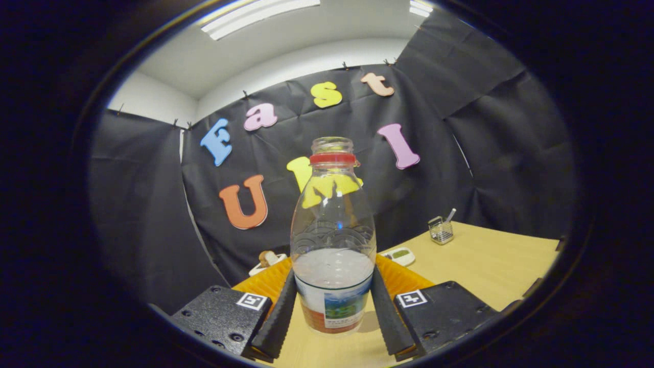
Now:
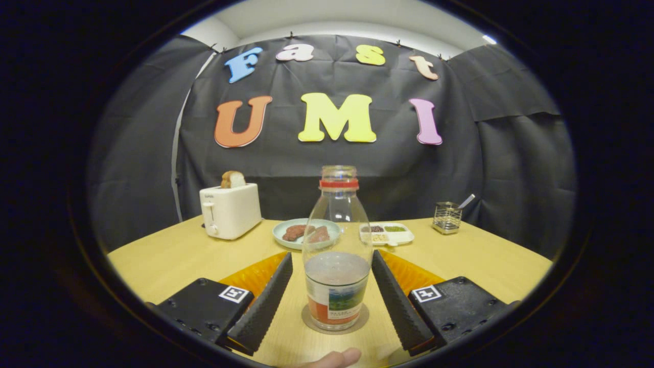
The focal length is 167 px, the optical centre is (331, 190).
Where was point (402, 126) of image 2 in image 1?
[380, 160]
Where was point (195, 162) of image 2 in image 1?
[224, 245]
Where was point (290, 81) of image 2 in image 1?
[270, 152]
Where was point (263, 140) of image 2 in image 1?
[273, 215]
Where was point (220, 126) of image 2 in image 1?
[231, 212]
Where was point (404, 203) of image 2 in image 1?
[409, 224]
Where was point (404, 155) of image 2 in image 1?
[391, 186]
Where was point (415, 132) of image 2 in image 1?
[393, 161]
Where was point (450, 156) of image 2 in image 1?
[432, 164]
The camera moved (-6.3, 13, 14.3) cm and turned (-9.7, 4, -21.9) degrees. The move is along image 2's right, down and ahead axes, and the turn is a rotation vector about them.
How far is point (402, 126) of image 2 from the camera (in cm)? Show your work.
Match in image 1: (380, 160)
Lens distortion: too large to triangulate
Depth by eye ≈ 69.3 cm
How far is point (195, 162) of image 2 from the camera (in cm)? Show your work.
Match in image 1: (224, 245)
Lens distortion: too large to triangulate
Depth by eye ≈ 63.9 cm
